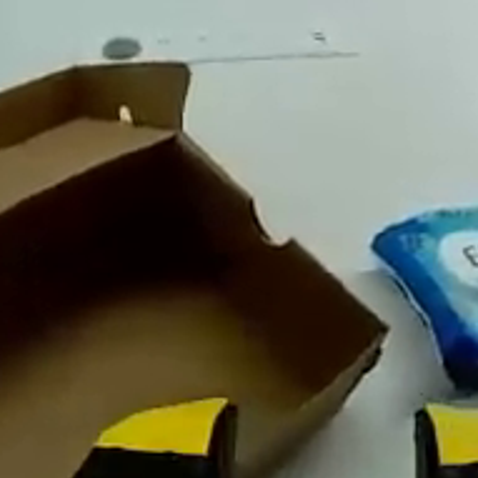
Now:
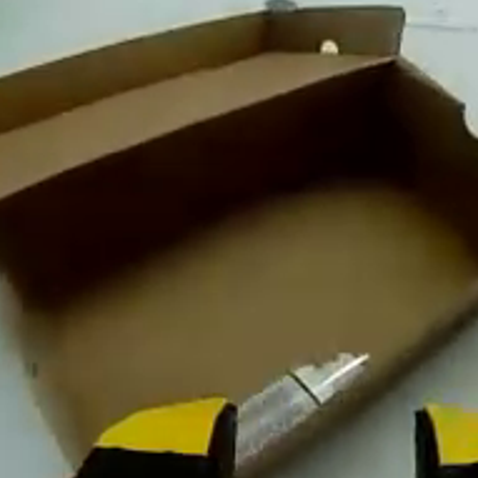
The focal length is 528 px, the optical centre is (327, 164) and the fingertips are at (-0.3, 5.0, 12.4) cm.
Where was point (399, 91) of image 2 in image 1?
[184, 173]
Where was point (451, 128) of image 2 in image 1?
[243, 226]
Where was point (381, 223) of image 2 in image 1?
[181, 340]
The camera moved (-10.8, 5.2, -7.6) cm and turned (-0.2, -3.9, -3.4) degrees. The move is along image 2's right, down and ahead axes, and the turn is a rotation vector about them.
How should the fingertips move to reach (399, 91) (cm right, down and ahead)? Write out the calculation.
Same point in image 1: (184, 173)
Lens distortion: small
Without the rotation = (184, 173) rotated by (0.2, 3.9, 3.4) degrees = (222, 164)
Parallax in x = 222 - 399 = -177 px
Pixels from centre = 222 - 327 = -105 px
Depth = (focal length * move right - pixels from centre * move ahead) / parallax = (528 * (-10.8) - (-105) * (-7.6)) / (-177) = (-5702.4 - 798) / (-177) = -6500.4 / (-177) = 36.7 cm
Right of the camera = (x - centre x) * depth / focal length = (399 - 327) * 36.7 / 528 = 5.0 cm
Down from the camera = (y - centre y) * depth / focal length = (91 - 164) * 36.7 / 528 = -5.1 cm
From the fingertips = (right, down, depth) - fingertips = (5.0, -5.1, 36.7) - (-0.3, 5.0, 12.4) = (5.3, -10.1, 24.3) cm
Between the fingers? no
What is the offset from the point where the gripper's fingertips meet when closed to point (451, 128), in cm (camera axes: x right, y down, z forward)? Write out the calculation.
Same point in image 1: (243, 226)
Lens distortion: small
Without the rotation = (243, 226) rotated by (0.2, 3.9, 3.4) degrees = (276, 220)
Parallax in x = 276 - 451 = -175 px
Pixels from centre = 276 - 327 = -51 px
Depth = (focal length * move right - pixels from centre * move ahead) / parallax = (528 * (-10.8) - (-51) * (-7.6)) / (-175) = (-5702.4 - 387.6) / (-175) = -6090 / (-175) = 34.8 cm
Right of the camera ~ 8.4 cm
Down from the camera ~ -2.4 cm
From the fingertips = (right, down, depth) - fingertips = (8.4, -2.4, 34.8) - (-0.3, 5.0, 12.4) = (8.7, -7.4, 22.4) cm
Between the fingers? no
